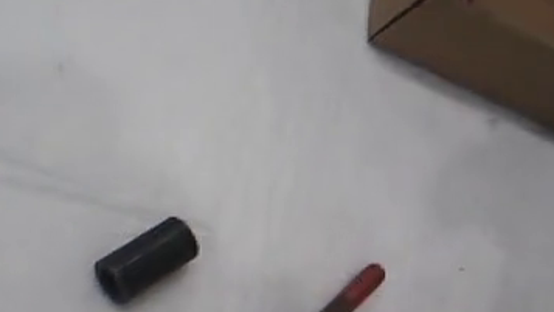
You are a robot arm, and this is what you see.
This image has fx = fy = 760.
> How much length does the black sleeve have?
3.8 centimeters.
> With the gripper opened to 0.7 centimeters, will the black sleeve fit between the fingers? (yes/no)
No.
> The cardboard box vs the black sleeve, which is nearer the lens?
The black sleeve.
